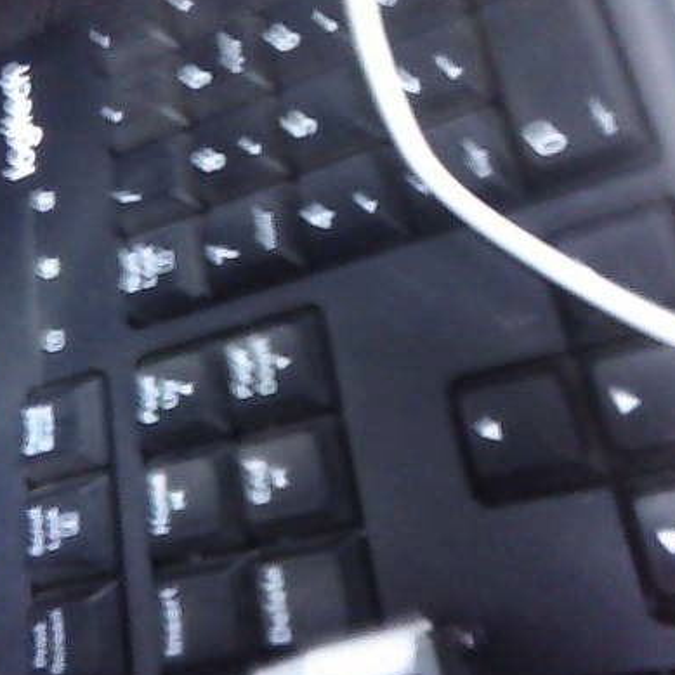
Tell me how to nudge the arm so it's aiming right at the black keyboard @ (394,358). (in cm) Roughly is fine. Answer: Right: 3 cm, then up: 1 cm
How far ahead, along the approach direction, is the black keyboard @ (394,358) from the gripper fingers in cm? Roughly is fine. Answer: 5 cm
